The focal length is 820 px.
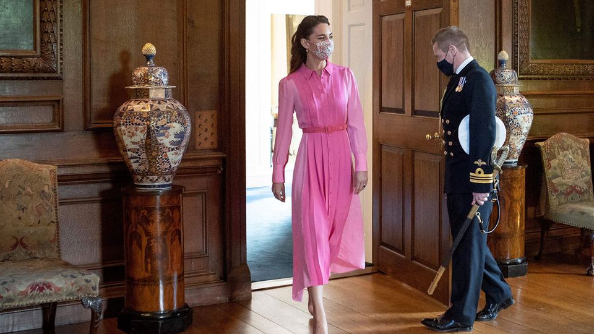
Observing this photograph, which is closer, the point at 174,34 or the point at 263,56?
the point at 174,34

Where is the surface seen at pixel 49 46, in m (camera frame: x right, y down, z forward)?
(-1.34, -0.66, 4.49)

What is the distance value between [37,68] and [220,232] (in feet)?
4.79

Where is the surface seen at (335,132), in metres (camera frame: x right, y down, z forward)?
(0.20, -0.18, 4.19)

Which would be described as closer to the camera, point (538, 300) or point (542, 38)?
point (538, 300)

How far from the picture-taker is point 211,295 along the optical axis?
16.5 ft

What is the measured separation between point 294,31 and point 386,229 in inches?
224

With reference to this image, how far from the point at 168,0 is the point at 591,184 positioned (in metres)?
3.40

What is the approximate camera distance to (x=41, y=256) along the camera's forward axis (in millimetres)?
4242

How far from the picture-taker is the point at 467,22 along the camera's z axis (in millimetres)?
5541

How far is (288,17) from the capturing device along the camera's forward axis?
10870 millimetres

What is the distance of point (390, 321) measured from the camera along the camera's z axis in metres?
4.56

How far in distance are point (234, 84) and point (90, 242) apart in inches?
49.7

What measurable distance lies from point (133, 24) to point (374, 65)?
1.68m

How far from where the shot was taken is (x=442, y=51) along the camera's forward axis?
4.22 metres

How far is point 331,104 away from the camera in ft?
13.7

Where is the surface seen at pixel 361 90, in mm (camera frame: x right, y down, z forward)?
(464, -554, 5899)

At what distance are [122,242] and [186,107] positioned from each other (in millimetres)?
877

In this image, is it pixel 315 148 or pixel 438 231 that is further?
pixel 438 231

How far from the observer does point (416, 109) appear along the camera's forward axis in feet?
16.7

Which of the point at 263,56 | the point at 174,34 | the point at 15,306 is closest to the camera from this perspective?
the point at 15,306

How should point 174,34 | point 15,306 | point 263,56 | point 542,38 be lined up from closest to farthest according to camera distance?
point 15,306 < point 174,34 < point 542,38 < point 263,56

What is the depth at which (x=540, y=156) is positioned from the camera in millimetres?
6109
